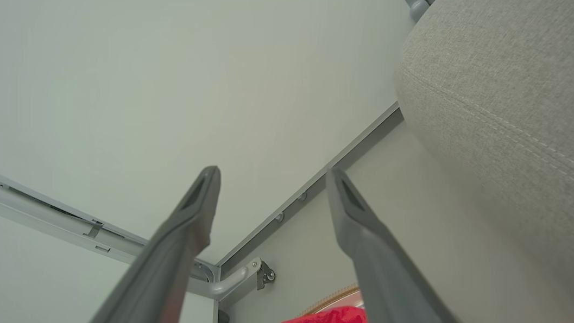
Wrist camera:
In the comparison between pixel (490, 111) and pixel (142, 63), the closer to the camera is pixel (490, 111).
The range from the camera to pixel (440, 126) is 30 cm.
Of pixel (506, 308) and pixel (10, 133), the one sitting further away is pixel (10, 133).
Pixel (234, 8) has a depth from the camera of 53 cm.
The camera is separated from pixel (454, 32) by 28 cm.
